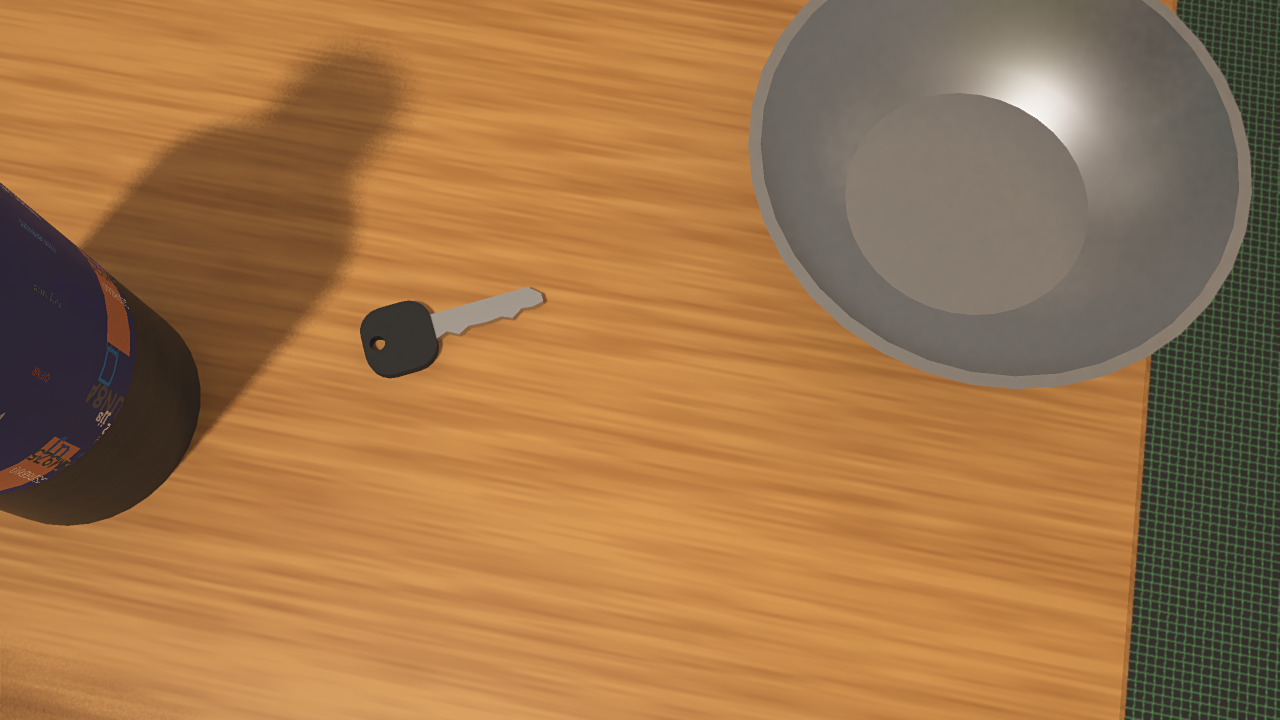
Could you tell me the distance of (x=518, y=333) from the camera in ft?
1.002

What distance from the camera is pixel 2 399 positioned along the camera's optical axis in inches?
8.66

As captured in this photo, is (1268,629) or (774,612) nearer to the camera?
(774,612)

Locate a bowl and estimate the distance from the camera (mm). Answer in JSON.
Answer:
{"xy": [1001, 180], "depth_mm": 313}

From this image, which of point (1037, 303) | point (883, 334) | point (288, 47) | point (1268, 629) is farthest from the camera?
point (1268, 629)

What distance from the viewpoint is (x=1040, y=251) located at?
307mm

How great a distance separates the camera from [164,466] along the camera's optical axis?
11.41 inches

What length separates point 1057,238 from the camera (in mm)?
308

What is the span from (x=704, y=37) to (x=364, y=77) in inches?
3.77

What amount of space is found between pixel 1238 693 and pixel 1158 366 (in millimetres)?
319

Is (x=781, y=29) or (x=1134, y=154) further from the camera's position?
(x=781, y=29)

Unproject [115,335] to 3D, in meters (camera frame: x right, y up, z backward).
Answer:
(-0.113, 0.005, -0.253)

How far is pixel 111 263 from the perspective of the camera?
0.312 meters

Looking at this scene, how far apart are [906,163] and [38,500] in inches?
8.99

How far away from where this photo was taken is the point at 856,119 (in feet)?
1.034

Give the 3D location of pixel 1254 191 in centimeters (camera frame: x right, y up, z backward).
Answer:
(64.9, 17.8, -124.2)

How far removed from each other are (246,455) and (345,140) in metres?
0.090

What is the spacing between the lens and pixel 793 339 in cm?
30.4
